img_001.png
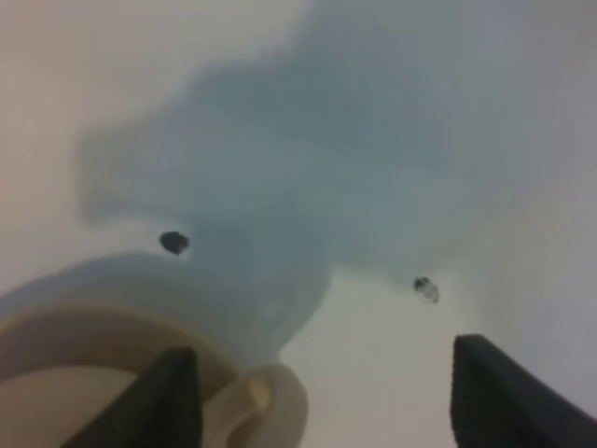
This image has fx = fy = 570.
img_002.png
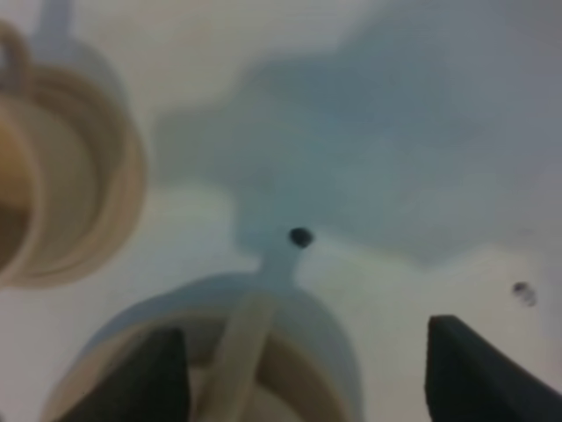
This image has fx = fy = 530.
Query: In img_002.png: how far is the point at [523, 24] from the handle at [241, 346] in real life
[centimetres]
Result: 13.6 cm
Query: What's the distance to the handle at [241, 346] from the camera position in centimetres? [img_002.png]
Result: 16.8 cm
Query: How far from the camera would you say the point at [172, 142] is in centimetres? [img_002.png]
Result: 17.8 cm
